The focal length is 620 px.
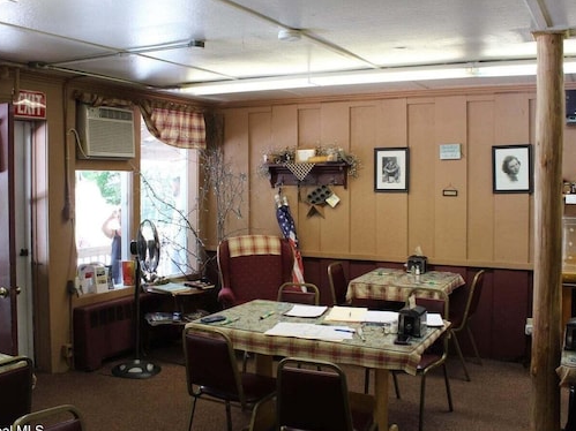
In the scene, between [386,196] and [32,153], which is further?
[386,196]

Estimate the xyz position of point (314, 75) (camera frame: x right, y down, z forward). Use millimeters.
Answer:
(219, -1153, 5052)

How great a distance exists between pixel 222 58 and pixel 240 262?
2322 mm

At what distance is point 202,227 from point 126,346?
1739 millimetres

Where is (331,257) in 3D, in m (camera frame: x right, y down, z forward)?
(0.47, 0.45, 6.55)

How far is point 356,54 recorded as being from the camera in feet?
14.9

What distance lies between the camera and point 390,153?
6220 millimetres

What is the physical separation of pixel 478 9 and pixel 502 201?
2.87m

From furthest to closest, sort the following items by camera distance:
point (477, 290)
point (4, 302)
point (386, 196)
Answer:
point (386, 196), point (477, 290), point (4, 302)

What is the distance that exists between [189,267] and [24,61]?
295 centimetres

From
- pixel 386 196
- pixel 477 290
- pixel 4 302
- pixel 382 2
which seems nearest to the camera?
pixel 382 2

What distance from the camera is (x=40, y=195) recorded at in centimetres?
526

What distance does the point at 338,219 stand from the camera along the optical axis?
256 inches

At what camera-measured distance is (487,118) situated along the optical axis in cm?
582

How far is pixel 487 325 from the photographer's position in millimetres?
5860

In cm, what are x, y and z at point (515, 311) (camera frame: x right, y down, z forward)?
(213, 90, 575)

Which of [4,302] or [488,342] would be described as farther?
[488,342]

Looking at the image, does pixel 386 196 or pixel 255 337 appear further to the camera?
pixel 386 196

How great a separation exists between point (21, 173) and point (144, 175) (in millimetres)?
1286

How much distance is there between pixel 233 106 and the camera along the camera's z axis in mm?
6993

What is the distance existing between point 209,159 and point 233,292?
1.61 m

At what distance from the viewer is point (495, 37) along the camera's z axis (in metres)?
3.92

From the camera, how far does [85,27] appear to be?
143 inches
